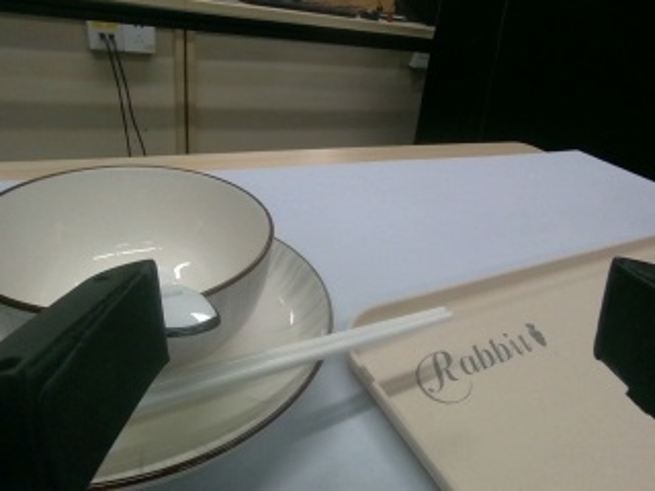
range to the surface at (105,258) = 22.4 centimeters
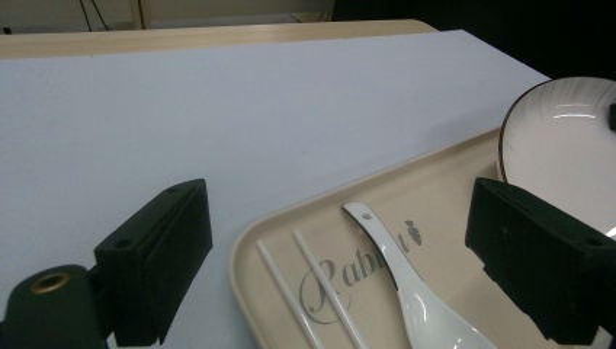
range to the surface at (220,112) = 27.0 centimeters
